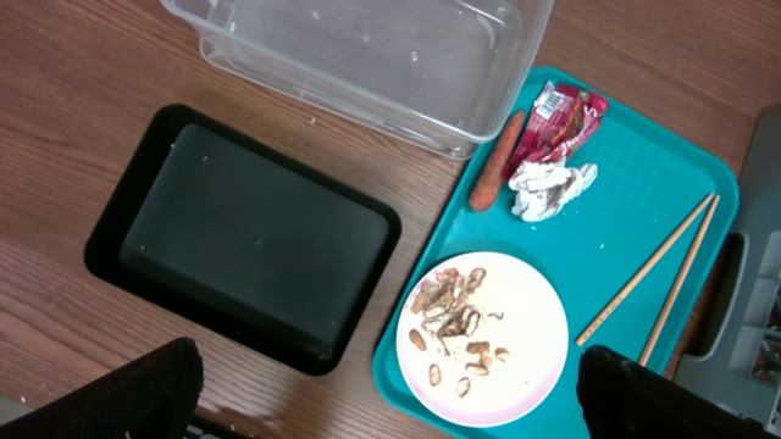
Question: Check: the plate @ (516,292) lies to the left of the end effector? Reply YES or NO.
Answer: NO.

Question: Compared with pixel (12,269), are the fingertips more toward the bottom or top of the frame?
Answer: Bottom.

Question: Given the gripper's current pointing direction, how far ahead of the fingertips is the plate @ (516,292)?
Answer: 285 mm.

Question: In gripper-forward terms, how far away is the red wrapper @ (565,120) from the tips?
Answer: 374 mm.

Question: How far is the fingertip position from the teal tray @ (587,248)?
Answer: 423 mm.

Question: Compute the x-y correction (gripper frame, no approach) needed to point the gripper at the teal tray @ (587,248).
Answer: Right by 225 mm; down by 156 mm.

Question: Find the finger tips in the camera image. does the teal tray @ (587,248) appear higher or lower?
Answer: Higher.

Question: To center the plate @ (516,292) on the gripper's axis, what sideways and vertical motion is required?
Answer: Right by 137 mm; down by 189 mm.

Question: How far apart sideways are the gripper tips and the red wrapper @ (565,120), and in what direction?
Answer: Right by 194 mm.

